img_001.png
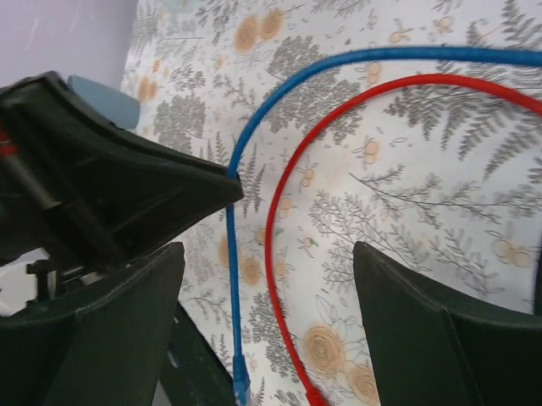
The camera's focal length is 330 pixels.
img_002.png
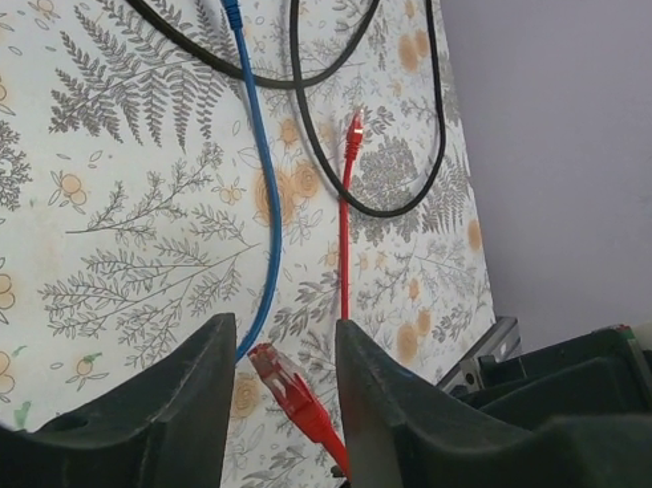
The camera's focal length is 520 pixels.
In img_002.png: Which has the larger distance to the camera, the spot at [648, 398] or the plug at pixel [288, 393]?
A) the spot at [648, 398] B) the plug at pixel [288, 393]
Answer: A) the spot at [648, 398]
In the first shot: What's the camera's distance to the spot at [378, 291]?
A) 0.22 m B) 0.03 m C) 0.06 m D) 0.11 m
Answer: D) 0.11 m
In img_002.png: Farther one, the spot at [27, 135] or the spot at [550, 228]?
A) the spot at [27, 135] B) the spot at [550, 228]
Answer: B) the spot at [550, 228]
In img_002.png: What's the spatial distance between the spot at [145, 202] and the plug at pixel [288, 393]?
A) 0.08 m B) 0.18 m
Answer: B) 0.18 m
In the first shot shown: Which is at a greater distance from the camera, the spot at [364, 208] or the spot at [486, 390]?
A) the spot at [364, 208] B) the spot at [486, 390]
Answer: A) the spot at [364, 208]
